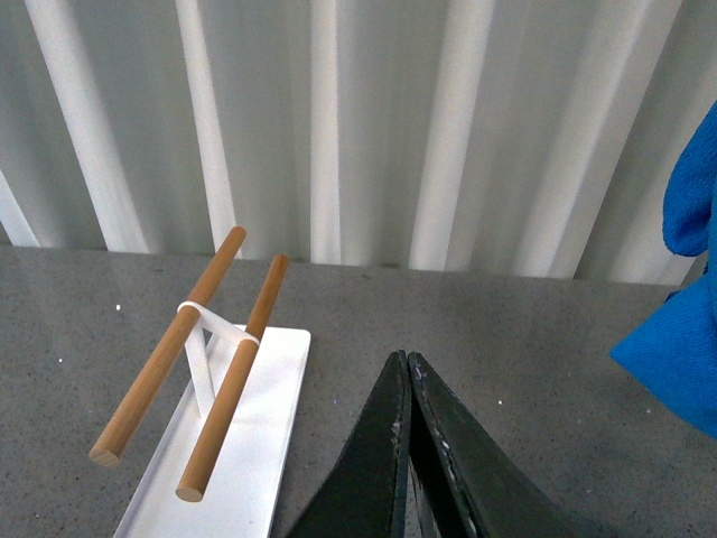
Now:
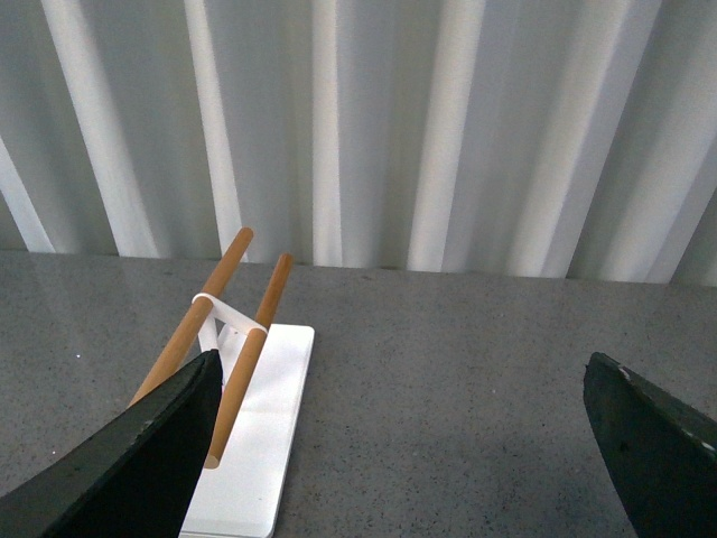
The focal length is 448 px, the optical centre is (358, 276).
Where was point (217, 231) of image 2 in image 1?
[210, 226]
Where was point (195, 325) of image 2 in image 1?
[179, 339]
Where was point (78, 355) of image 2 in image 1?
[61, 360]
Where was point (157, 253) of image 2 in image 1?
[147, 249]
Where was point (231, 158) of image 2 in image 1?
[224, 150]
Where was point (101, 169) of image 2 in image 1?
[86, 161]
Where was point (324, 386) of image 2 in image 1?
[320, 395]
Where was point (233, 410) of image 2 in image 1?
[221, 433]
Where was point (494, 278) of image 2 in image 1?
[499, 278]
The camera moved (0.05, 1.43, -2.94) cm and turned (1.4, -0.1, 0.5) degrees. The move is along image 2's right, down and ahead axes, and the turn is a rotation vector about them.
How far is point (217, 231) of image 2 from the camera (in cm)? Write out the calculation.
In image 1: (210, 226)
Lens distortion: small
With the camera's turn undone = (210, 226) rotated by (-1.4, 0.1, -0.5) degrees = (211, 238)
Parallax in y = 238 - 231 = 7 px, too small to triangulate
Depth ≈ 69.6 cm
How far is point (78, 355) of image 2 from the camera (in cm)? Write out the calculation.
In image 1: (61, 360)
Lens distortion: small
With the camera's turn undone = (61, 360) rotated by (-1.4, 0.1, -0.5) degrees = (61, 374)
Parallax in y = 374 - 355 = 19 px
Pixels from centre = 374 - 276 = 98 px
Depth = (focal length * move down - pixels from centre * move ahead) / parallax = (448 * 1.43 - 98 * (-2.94)) / 19 = (640.64 - (-288.12)) / 19 = 928.76 / 19 = 48.9 cm
